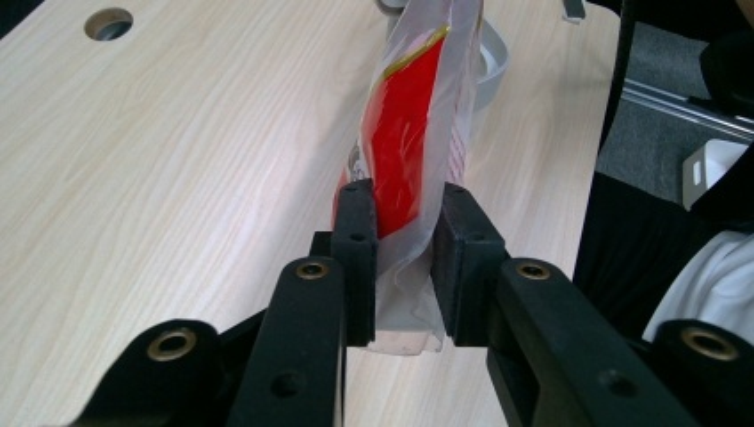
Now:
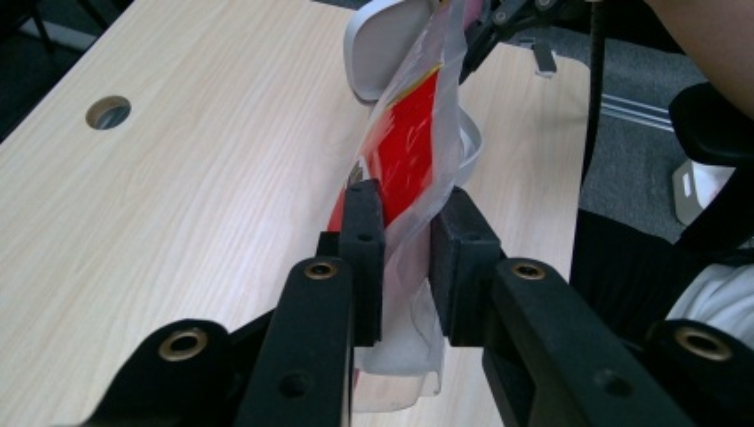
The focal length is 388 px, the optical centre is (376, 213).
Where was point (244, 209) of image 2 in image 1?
[247, 129]
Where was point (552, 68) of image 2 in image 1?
[580, 15]
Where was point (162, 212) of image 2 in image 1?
[161, 127]
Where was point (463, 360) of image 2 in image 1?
hidden
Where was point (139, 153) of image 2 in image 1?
[140, 67]
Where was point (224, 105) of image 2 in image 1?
[233, 26]
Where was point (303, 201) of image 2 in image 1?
[309, 127]
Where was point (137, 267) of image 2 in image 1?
[132, 179]
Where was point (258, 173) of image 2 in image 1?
[265, 95]
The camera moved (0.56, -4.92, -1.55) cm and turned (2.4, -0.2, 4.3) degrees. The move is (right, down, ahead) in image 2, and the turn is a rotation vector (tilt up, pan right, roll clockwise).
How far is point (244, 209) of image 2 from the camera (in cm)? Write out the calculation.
In image 1: (247, 129)
Lens distortion: small
With the camera's turn undone = (247, 129) rotated by (-2.4, 0.2, -4.3) degrees = (244, 156)
Disparity in y = 156 - 209 = -53 px
Pixels from centre = 156 - 213 = -57 px
Depth = (focal length * move down - pixels from centre * move ahead) / disparity = (388 * (-4.92) - (-57) * (-1.55)) / (-53) = (-1908.96 - 88.35) / (-53) = -1997.31 / (-53) = 37.7 cm
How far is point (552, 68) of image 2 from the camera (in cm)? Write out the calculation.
In image 1: (580, 15)
Lens distortion: small
With the camera's turn undone = (580, 15) rotated by (-2.4, 0.2, -4.3) degrees = (563, 20)
Disparity in y = 20 - 68 = -48 px
Pixels from centre = 20 - 213 = -193 px
Depth = (focal length * move down - pixels from centre * move ahead) / disparity = (388 * (-4.92) - (-193) * (-1.55)) / (-48) = (-1908.96 - 299.15) / (-48) = -2208.11 / (-48) = 46.0 cm
